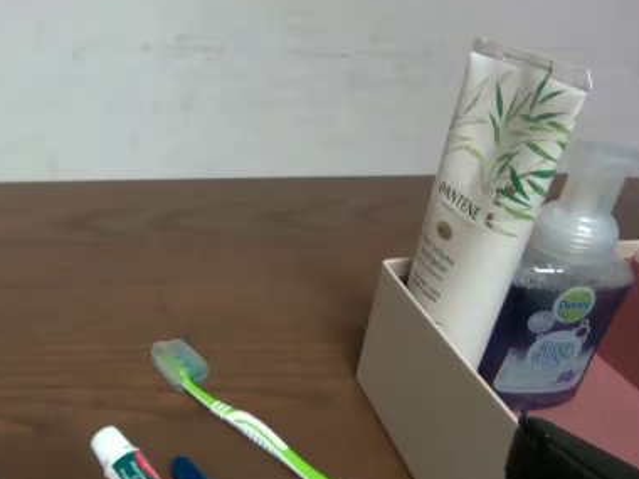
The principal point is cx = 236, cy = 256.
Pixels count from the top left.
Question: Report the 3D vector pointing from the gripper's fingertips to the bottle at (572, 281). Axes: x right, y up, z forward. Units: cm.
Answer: 18.0, 2.1, 19.6

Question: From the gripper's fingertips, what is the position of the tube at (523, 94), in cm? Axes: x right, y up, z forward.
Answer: 12.1, 10.2, 13.3

